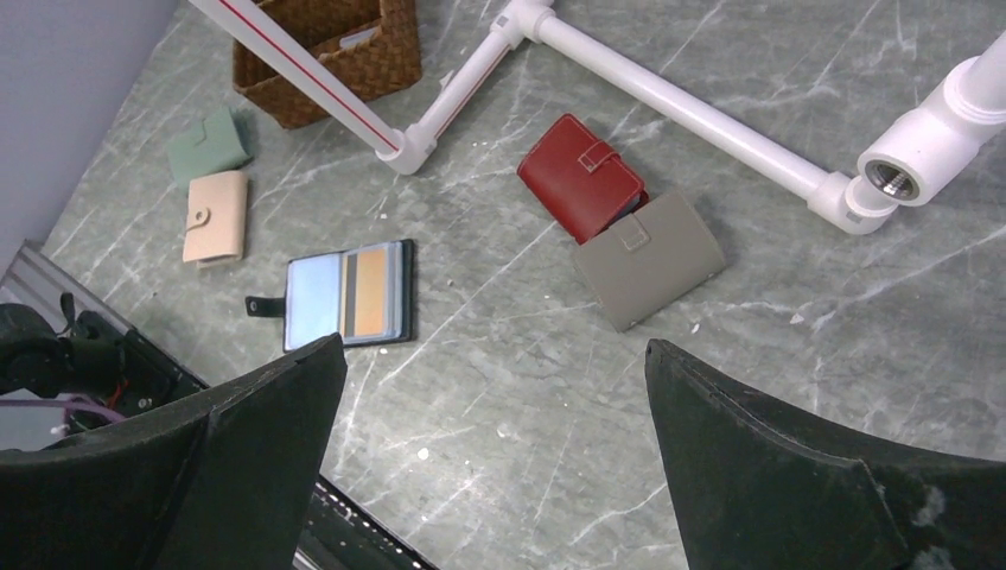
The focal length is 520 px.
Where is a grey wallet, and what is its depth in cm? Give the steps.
Position in the image: (651, 258)
Endpoints: (594, 293), (703, 223)
Size in pixels = sqrt((703 - 594)^2 + (293 - 223)^2) = 130 px
True size: about 10.1 cm
Depth = focal length * true size / size in pixels = 520 * 10.1 / 130 = 40.4 cm
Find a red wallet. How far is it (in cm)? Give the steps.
Position in the image: (574, 172)
Endpoints: (549, 211), (614, 149)
Size in pixels = sqrt((614 - 549)^2 + (211 - 149)^2) = 90 px
True size: about 7.7 cm
Depth = focal length * true size / size in pixels = 520 * 7.7 / 90 = 44.5 cm
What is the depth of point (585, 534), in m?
0.411
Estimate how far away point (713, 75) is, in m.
0.462
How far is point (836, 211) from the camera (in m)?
0.379
